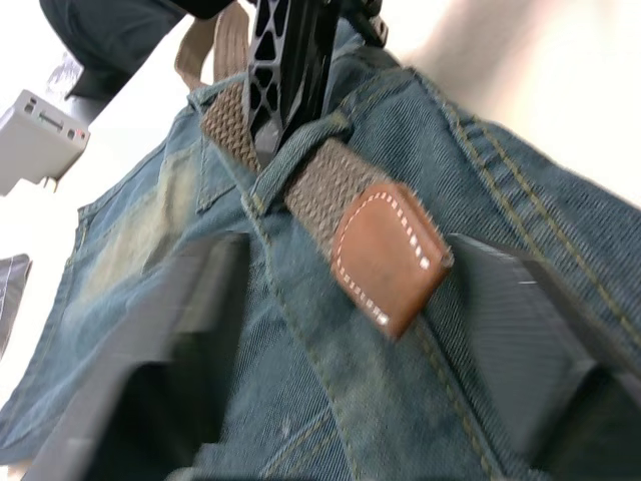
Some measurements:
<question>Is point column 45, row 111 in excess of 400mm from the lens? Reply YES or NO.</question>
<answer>YES</answer>
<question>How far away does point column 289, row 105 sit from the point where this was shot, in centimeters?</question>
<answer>About 15.3cm</answer>
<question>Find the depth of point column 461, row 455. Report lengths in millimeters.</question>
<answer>About 93mm</answer>
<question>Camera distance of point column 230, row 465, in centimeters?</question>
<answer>About 14.5cm</answer>
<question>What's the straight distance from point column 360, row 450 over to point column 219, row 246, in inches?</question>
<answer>About 2.7in</answer>
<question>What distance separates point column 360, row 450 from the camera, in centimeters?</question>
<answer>About 11.0cm</answer>
